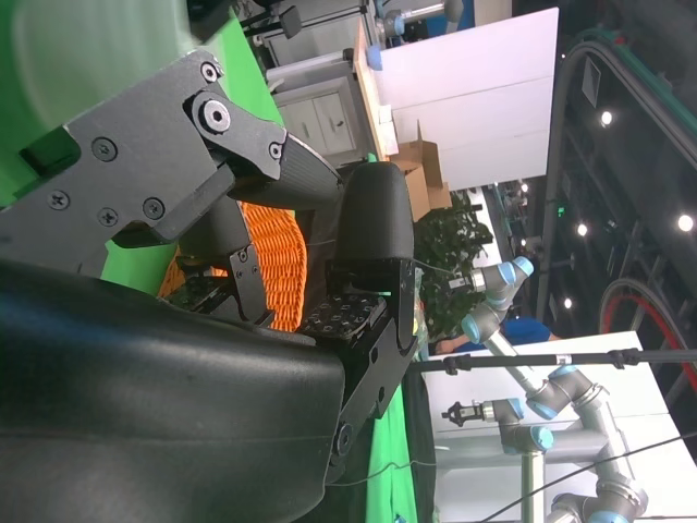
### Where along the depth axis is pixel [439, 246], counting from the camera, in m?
~4.207 m

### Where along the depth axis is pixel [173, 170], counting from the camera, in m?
~0.099 m

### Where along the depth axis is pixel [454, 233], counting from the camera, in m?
~4.308 m

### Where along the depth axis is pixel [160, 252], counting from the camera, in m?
~0.430 m

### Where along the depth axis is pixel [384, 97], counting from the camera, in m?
~2.371 m

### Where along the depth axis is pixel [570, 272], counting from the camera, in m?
~4.961 m

